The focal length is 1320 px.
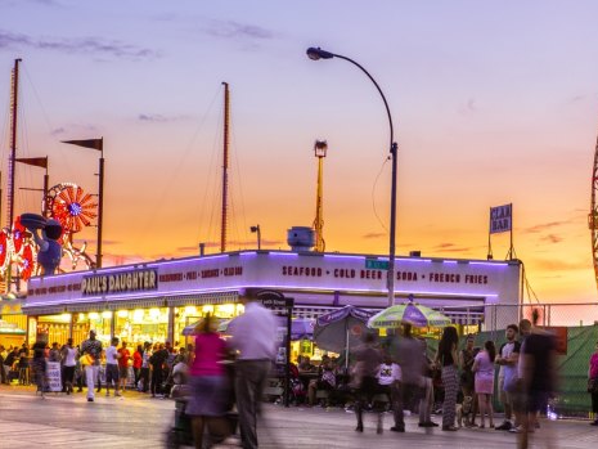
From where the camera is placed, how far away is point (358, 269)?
48434mm

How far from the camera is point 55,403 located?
1255 inches

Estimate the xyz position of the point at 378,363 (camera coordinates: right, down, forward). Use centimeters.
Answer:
(139, 242, 2291)

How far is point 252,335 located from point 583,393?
15757mm

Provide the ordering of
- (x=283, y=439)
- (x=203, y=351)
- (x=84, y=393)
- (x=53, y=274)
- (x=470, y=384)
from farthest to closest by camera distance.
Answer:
(x=53, y=274) > (x=84, y=393) > (x=470, y=384) > (x=283, y=439) > (x=203, y=351)

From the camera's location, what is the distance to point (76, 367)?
142 feet

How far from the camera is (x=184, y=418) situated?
14.8m

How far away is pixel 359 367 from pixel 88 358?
1457cm

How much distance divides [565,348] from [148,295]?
28285mm

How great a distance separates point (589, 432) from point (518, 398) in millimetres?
8625

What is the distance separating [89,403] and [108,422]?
9.29 m

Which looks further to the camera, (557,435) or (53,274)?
(53,274)

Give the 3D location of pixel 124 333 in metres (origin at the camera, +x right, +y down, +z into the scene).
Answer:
(-7.52, 4.70, 56.80)

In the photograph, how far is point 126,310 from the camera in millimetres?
56417

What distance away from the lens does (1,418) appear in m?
23.6

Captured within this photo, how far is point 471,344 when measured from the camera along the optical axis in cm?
2729

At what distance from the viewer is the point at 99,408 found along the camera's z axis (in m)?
29.3

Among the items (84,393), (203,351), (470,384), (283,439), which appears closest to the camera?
(203,351)

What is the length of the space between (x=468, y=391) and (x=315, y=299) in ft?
72.0

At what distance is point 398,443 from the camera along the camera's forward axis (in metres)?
20.2

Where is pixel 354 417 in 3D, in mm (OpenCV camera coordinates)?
(1222, 4262, 29075)

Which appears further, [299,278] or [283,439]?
[299,278]

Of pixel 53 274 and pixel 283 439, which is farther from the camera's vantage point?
pixel 53 274
